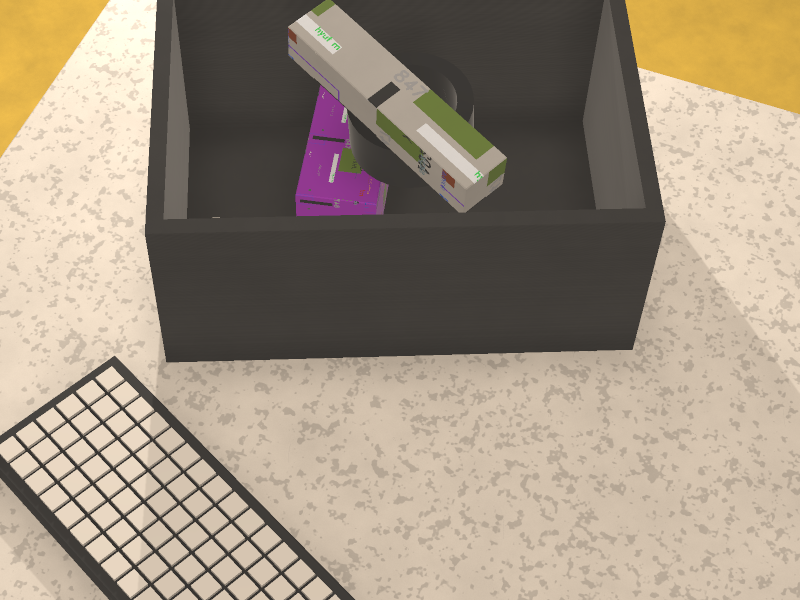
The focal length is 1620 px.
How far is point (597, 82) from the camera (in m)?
1.38
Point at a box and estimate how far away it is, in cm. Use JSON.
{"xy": [396, 106], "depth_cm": 124.9}
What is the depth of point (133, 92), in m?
1.48
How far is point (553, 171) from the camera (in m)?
1.43
